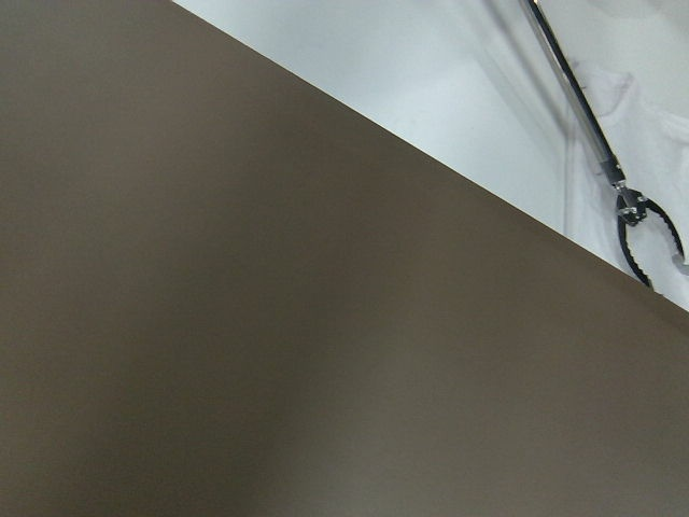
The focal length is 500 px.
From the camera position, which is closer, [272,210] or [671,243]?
[272,210]

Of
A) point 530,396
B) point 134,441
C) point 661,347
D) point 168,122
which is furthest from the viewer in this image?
point 661,347

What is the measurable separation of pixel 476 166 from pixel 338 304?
0.874 feet

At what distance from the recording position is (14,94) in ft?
0.956

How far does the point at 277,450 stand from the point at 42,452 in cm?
12.0

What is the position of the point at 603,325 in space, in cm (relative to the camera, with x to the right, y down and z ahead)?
(22.5, 6.0, 43.5)

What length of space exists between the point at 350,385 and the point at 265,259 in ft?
0.324

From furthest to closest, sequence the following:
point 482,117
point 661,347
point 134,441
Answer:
point 482,117, point 661,347, point 134,441

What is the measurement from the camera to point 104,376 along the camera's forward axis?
0.875ft

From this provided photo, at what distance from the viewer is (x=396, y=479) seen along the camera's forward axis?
12.50 inches

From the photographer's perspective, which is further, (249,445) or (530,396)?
(530,396)

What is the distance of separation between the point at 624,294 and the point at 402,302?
23.8cm

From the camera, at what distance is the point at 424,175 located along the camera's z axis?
0.405 meters

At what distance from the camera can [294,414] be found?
30.2 cm

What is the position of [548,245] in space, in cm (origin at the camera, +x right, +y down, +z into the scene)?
(17.8, -1.0, 43.7)

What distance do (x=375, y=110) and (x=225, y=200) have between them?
22.9 centimetres

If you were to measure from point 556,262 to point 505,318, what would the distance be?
0.084 metres

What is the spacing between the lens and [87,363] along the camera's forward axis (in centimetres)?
26.5

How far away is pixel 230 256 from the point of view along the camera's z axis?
1.037 ft

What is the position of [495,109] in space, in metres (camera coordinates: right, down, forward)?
(0.168, -0.166, 0.560)

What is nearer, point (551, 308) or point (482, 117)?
point (551, 308)

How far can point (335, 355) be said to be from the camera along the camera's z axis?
0.325m

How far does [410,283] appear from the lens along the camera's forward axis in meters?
0.366
